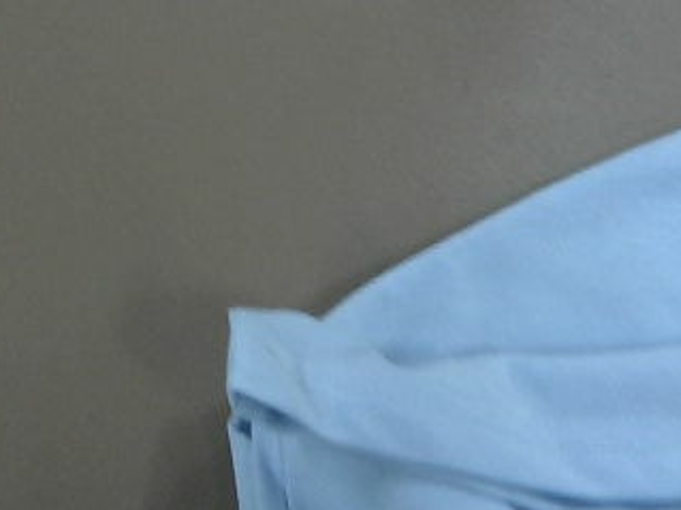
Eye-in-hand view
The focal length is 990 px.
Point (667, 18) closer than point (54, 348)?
nope
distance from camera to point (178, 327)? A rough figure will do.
0.24m
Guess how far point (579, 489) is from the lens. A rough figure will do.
0.24m
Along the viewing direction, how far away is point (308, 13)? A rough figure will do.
0.28m
